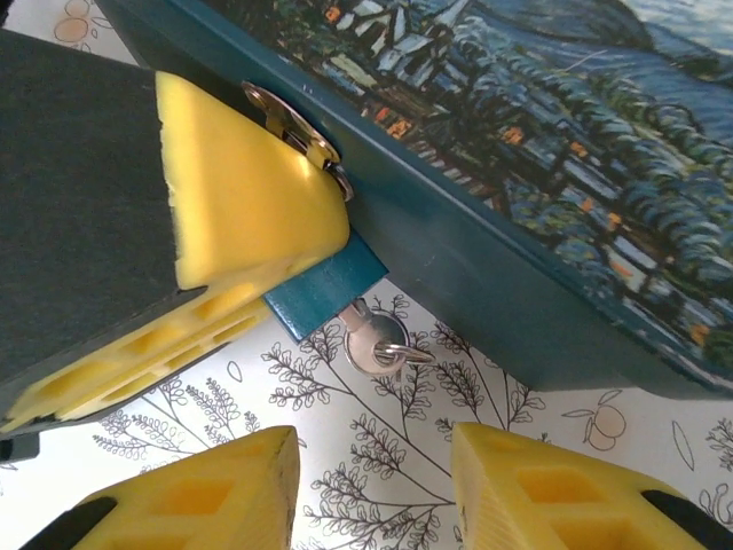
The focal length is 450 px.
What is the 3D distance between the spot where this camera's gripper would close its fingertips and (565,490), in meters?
0.037

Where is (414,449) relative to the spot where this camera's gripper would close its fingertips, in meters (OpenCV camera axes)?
(0.012, 0.016, 0.039)

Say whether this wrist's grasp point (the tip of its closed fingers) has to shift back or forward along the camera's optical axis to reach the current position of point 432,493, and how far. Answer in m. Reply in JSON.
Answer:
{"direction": "forward", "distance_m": 0.036}

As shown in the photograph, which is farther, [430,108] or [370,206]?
[370,206]

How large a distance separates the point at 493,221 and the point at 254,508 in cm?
5.4

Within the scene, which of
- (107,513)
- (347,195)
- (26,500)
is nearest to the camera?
(107,513)

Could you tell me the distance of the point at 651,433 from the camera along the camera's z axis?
5.19 inches

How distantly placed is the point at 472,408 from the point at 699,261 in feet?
0.283

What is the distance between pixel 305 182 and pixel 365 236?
0.116 ft

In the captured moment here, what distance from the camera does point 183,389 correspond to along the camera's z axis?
0.137 metres

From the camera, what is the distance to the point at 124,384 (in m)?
0.081

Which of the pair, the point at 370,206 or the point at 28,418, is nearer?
the point at 28,418

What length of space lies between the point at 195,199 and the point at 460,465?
69 mm

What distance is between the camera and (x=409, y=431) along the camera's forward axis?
13.3cm

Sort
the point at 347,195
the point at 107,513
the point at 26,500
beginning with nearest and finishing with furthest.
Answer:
the point at 107,513 < the point at 347,195 < the point at 26,500

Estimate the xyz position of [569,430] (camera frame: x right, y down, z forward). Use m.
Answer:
(0.060, 0.046, 0.133)

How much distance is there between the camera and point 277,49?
75mm

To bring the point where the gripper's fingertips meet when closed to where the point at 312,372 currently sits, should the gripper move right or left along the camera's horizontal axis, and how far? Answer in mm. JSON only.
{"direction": "left", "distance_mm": 19}

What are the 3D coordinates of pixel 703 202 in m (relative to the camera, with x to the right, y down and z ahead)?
(0.047, -0.010, 0.062)

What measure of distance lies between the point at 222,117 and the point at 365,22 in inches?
1.14

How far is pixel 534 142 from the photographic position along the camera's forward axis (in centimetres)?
6.8

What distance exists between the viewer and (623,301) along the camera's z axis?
61mm

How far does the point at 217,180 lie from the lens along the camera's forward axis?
66 millimetres

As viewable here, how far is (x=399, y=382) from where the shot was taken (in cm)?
13.7

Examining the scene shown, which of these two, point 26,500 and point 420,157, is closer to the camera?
point 420,157

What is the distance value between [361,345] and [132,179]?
8.8 cm

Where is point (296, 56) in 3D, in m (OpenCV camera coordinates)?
(-0.012, -0.036, 0.074)
